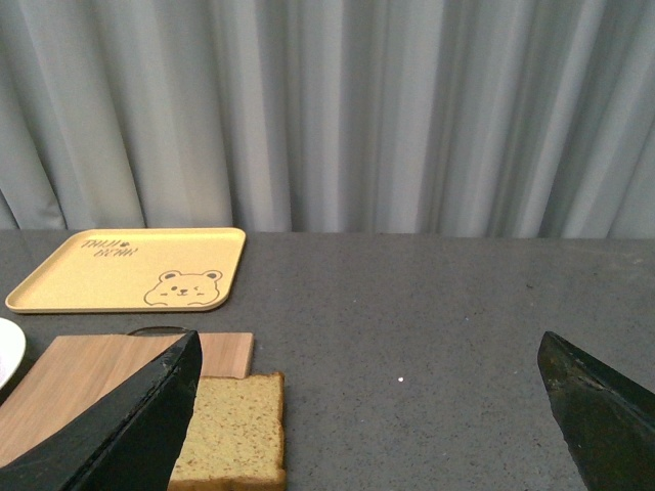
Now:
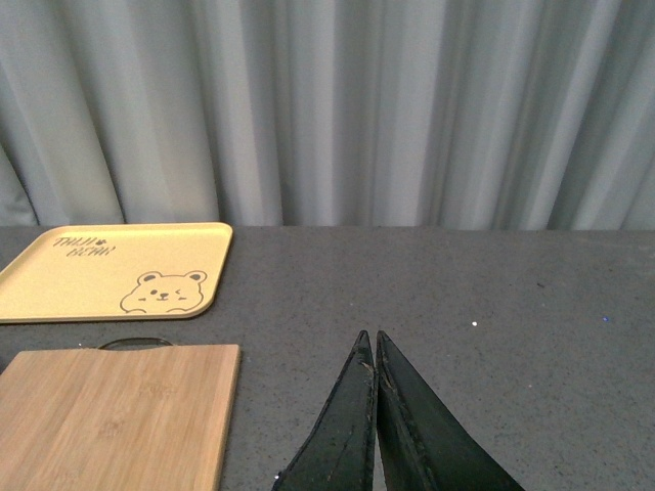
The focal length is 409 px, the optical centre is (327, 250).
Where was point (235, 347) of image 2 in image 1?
[249, 335]
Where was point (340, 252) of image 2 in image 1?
[344, 255]
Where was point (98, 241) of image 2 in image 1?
[122, 244]
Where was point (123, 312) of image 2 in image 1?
[147, 305]
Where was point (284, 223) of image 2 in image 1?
[292, 229]
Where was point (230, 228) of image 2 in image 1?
[243, 233]
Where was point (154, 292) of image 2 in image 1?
[174, 288]
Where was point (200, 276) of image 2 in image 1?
[216, 275]
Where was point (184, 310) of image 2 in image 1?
[202, 304]
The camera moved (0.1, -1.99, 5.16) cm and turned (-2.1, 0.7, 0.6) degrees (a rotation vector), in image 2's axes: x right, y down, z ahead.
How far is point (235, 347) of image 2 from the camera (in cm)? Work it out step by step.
Match in image 1: (249, 335)
Lens distortion: small
With the camera's turn undone = (249, 335) rotated by (2.1, -0.7, -0.6) degrees = (245, 320)
Disparity in y = 320 − 347 = -27 px
Pixels from centre = 320 − 250 = 70 px
Depth = (focal length × move down − pixels from centre × move ahead) ÷ disparity = (409 × (-1.99) − 70 × 5.16) ÷ (-27) = (-813.91 − 361.2) ÷ (-27) = -1175.11 ÷ (-27) = 43.5 cm
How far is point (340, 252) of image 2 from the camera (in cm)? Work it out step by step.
Match in image 1: (344, 255)
Lens distortion: small
With the camera's turn undone = (344, 255) rotated by (2.1, -0.7, -0.6) degrees = (339, 240)
Disparity in y = 240 − 252 = -12 px
Pixels from centre = 240 − 250 = -10 px
Depth = (focal length × move down − pixels from centre × move ahead) ÷ disparity = (409 × (-1.99) − (-10) × 5.16) ÷ (-12) = (-813.91 − (-51.6)) ÷ (-12) = -762.31 ÷ (-12) = 63.5 cm
